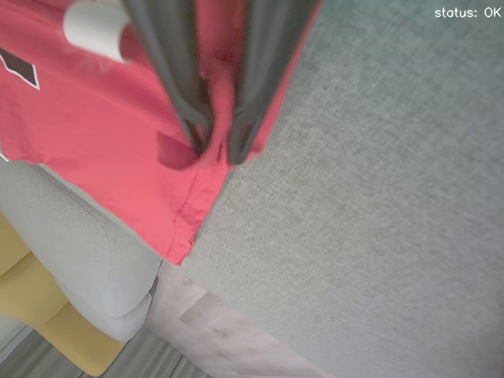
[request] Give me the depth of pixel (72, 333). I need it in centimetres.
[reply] about 206 cm
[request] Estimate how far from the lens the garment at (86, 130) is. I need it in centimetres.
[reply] about 17 cm
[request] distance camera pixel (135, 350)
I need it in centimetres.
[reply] about 286 cm
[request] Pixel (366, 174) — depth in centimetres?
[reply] about 11 cm
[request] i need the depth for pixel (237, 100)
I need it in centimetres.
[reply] about 7 cm
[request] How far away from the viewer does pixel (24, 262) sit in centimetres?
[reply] about 126 cm
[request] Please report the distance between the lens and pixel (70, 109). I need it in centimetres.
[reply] about 16 cm
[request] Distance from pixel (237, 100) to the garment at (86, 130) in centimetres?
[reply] about 15 cm
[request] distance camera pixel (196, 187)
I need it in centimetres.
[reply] about 15 cm
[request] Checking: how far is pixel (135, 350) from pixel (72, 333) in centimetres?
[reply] about 103 cm
